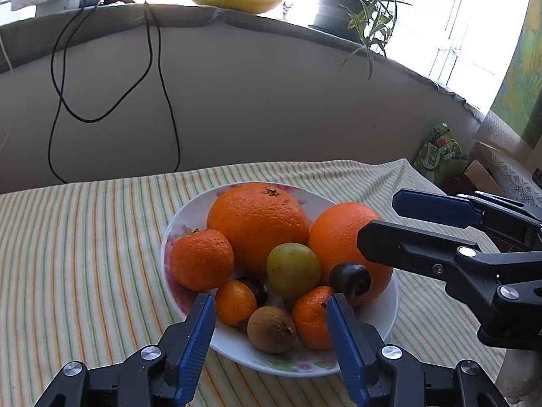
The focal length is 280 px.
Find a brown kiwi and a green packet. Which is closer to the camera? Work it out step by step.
Brown kiwi: pixel (271, 329), depth ≈ 13.9 cm
Green packet: pixel (438, 152), depth ≈ 74.2 cm
Comparison: 13.9 < 74.2
Answer: brown kiwi
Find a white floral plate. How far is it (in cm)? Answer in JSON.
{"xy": [384, 316], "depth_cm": 17.7}
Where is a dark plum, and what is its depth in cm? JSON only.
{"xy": [349, 279], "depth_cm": 14.1}
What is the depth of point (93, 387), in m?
0.061
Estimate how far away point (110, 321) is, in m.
0.154
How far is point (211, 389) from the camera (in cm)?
14.1
